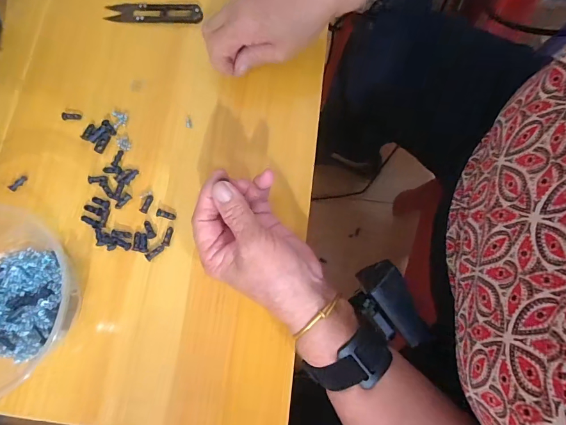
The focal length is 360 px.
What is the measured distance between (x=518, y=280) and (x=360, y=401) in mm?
134

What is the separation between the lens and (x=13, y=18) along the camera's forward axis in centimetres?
38.7

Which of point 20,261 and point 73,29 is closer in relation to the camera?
point 20,261

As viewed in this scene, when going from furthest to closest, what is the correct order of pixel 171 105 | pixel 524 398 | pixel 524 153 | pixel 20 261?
pixel 171 105
pixel 20 261
pixel 524 153
pixel 524 398

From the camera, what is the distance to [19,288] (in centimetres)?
29.9

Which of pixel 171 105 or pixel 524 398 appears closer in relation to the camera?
pixel 524 398

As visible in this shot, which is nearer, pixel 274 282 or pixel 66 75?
pixel 274 282

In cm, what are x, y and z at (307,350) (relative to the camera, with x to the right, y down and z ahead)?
(1.8, 9.8, 25.8)

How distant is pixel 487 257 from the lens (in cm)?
23.5

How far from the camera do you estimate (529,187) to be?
0.725ft

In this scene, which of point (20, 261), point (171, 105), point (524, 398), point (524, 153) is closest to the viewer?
point (524, 398)

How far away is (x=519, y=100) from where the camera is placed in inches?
9.93

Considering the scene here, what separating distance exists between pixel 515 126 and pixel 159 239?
0.284 metres

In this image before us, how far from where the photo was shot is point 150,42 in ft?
1.213

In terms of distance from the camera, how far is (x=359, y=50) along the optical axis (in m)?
0.496

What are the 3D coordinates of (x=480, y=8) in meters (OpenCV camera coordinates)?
(0.216, -0.223, 0.397)

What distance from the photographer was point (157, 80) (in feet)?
1.180

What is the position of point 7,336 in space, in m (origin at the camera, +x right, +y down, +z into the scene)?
(-0.222, 0.100, 0.292)

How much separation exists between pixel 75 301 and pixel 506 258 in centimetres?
31.5

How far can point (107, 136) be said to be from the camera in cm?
34.1

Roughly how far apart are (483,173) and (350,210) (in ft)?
1.857

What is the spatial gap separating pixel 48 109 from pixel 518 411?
439mm

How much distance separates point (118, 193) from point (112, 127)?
6.7 cm
